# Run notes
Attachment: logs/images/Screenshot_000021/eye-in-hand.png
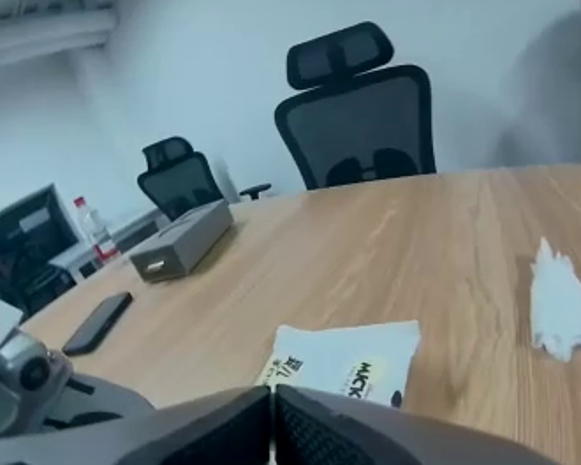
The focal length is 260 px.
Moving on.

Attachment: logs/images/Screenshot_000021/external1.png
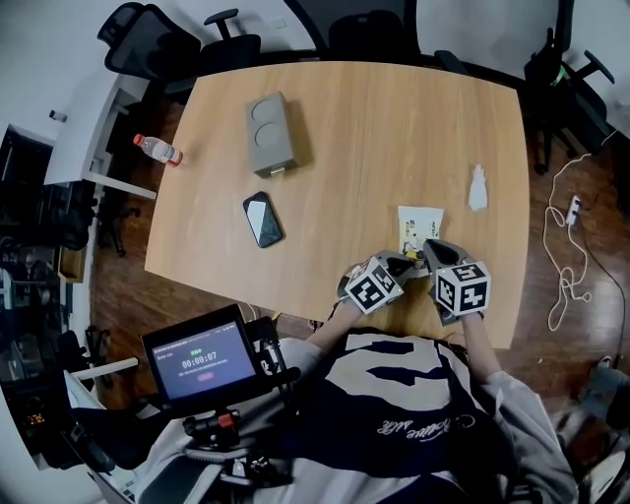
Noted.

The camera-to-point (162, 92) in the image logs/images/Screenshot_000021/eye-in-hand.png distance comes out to 1833 millimetres.
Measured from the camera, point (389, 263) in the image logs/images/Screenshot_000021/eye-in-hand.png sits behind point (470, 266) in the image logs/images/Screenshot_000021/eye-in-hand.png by 55 millimetres.
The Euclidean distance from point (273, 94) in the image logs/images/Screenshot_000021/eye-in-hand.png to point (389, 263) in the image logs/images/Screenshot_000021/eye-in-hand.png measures 1444 millimetres.
